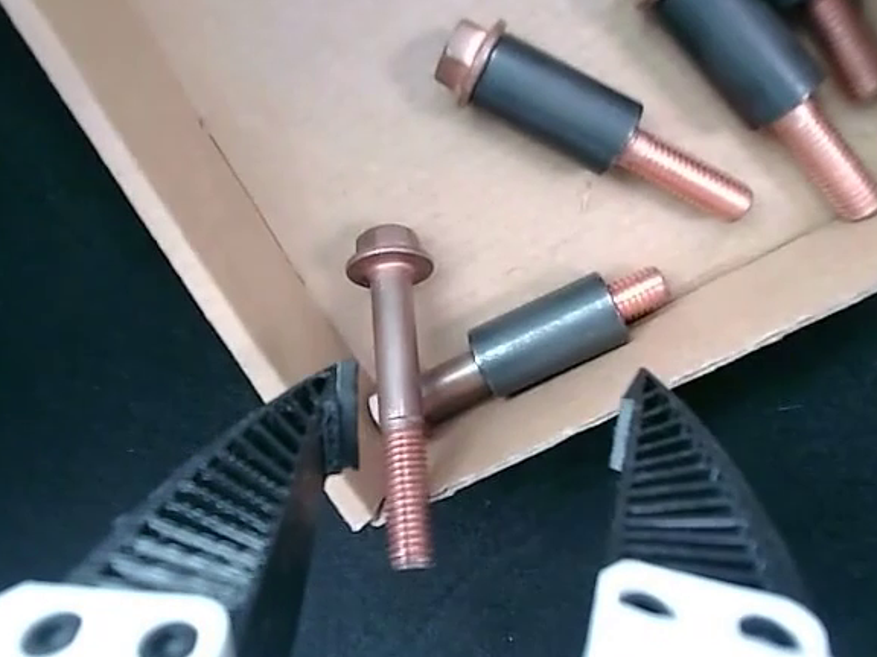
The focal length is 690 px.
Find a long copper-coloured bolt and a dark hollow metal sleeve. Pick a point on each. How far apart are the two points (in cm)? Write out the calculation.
Long copper-coloured bolt: at (494, 72), depth ≈ 16.2 cm
Dark hollow metal sleeve: at (571, 324), depth ≈ 17.2 cm
Gap across the image ≈ 6.3 cm
Depth gap = 17.2 − 16.2 = 1.0 cm
Distance = √(gap across the image² + depth gap²) = √(6.3² + 1.0²) = 6.4 cm
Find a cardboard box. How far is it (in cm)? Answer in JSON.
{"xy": [244, 76], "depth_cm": 18.0}
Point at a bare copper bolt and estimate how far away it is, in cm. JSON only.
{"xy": [389, 262], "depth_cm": 16.6}
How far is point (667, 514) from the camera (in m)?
0.093
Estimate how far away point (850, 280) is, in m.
0.151
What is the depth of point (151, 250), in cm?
19.1
